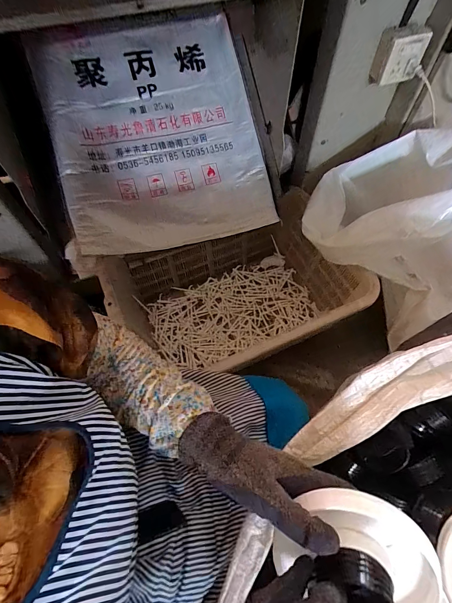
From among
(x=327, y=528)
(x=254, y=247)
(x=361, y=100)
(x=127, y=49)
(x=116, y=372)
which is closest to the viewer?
(x=327, y=528)

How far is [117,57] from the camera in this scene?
74.5 cm

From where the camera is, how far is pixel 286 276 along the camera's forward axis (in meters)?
1.07

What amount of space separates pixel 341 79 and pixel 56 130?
71.9 cm

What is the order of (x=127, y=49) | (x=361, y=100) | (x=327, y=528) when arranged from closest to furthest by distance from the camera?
1. (x=327, y=528)
2. (x=361, y=100)
3. (x=127, y=49)

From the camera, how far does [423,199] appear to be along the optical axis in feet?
2.01

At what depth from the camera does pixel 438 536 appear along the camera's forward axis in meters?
0.33

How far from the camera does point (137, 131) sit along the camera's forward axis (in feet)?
2.77

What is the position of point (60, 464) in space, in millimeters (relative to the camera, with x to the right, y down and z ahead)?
(-120, 118, 225)

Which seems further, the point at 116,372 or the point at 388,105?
the point at 388,105

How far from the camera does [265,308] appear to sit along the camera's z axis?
1.03 m

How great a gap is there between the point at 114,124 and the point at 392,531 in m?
0.95

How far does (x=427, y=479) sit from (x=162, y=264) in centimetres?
76.7

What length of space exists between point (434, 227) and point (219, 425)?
0.60 m

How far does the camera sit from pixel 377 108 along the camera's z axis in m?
0.73

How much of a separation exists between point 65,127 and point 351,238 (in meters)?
0.78

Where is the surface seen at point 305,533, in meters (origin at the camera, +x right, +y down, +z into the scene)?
(0.062, 0.181, 0.243)

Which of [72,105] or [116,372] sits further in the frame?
[72,105]

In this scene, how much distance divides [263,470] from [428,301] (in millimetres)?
758

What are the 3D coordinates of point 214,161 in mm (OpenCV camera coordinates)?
(-32, -390, 864)

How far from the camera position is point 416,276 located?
77.1 centimetres

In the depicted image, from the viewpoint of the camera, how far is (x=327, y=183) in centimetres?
80.7

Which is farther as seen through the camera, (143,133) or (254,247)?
(254,247)
